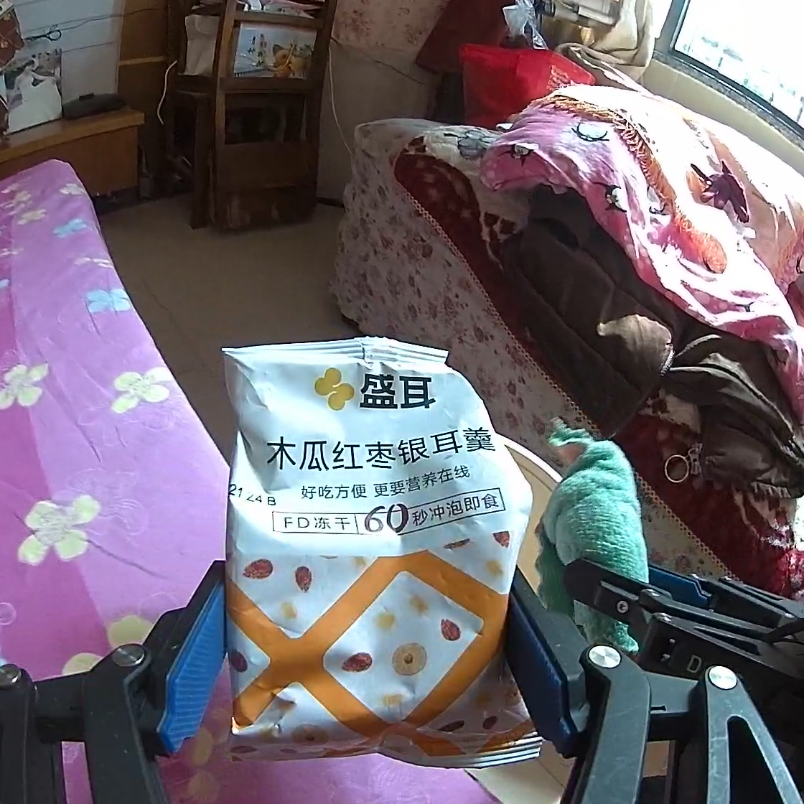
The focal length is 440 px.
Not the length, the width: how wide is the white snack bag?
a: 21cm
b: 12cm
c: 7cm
c
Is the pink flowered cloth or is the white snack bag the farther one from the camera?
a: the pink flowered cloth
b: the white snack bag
a
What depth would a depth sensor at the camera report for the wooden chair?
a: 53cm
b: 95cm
b
